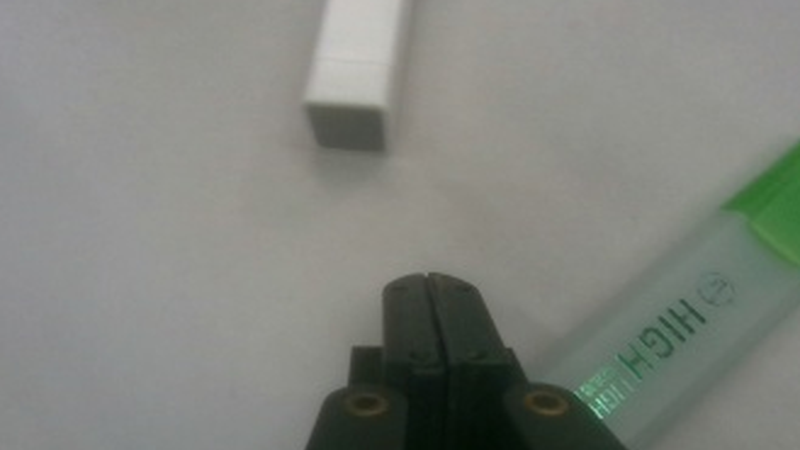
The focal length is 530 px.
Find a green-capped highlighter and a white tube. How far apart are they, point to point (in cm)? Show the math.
Green-capped highlighter: pixel (716, 290), depth ≈ 10.6 cm
White tube: pixel (358, 62), depth ≈ 11.8 cm
Gap across the image ≈ 8.8 cm
Depth gap = 11.8 - 10.6 = 1.2 cm
Distance = √(gap across the image² + depth gap²) = √(8.8² + 1.2²) = 8.9 cm
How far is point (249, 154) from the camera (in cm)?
13.6
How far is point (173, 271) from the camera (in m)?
0.126
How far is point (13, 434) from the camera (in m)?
0.115
